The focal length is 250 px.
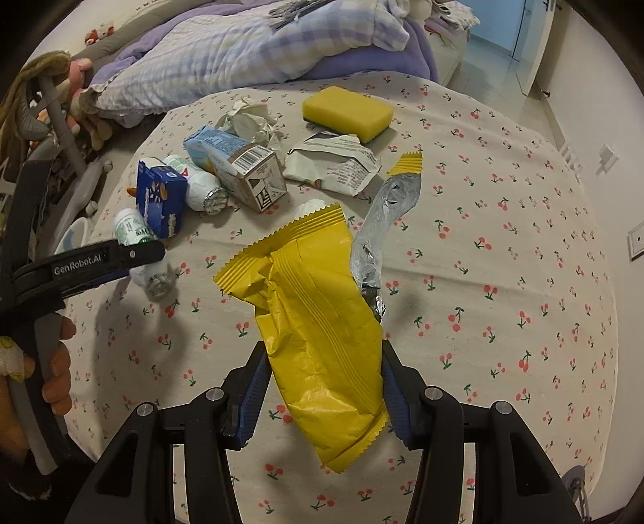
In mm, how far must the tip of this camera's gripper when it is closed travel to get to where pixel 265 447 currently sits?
90

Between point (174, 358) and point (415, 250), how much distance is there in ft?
0.710

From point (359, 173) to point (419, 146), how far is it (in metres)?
0.102

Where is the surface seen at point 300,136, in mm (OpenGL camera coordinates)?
(-26, 165, -244)

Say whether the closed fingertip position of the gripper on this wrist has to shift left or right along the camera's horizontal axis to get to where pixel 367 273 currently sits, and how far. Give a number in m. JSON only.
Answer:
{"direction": "right", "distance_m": 0.018}

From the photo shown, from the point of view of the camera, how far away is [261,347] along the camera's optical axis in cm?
10.7

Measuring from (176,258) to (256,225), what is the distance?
86 mm

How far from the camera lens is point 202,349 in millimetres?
173

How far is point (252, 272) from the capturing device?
114mm

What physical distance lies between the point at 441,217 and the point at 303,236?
0.144m

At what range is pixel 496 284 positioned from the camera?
0.173 m

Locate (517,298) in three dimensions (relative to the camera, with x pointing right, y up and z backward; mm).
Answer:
(167, -12, -167)

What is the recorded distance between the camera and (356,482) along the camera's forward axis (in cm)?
13.2

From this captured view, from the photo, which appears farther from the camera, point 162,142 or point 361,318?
point 162,142

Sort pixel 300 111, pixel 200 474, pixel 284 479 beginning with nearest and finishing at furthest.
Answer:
1. pixel 200 474
2. pixel 284 479
3. pixel 300 111

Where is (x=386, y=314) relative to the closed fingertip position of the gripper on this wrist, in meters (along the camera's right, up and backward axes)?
(0.044, 0.015, -0.044)

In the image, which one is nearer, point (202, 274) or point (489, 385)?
point (489, 385)

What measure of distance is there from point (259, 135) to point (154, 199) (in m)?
0.117

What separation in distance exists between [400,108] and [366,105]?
0.259 ft

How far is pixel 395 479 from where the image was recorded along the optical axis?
13.0 cm

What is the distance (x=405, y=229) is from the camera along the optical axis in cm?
19.5

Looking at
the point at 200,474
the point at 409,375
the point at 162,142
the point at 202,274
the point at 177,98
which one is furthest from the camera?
the point at 177,98

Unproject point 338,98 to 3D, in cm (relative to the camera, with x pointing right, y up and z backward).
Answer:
(1.6, 20.4, -21.8)

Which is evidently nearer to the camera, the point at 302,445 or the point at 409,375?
the point at 409,375

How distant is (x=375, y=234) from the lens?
0.111m

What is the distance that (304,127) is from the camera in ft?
0.817

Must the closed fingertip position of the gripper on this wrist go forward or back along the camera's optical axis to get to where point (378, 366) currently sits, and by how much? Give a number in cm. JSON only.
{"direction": "back", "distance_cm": 2.8}
